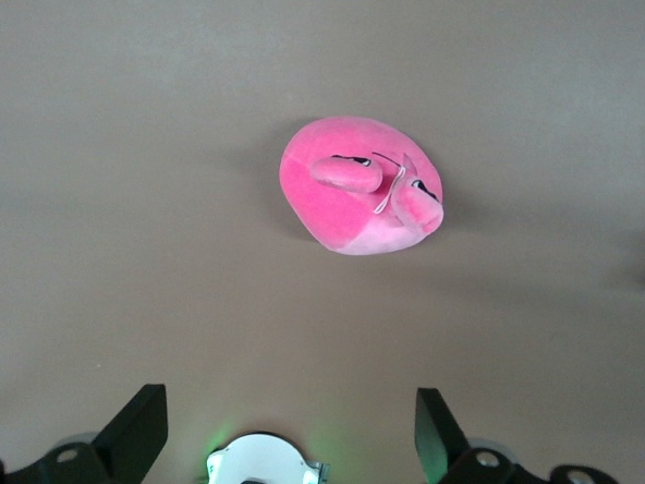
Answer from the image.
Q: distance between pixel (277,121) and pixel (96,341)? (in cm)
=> 43
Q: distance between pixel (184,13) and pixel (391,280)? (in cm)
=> 41
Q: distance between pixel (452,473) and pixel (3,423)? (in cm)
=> 87
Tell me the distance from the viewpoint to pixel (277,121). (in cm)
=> 52
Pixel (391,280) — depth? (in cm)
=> 57
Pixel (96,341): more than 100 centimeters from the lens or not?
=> no
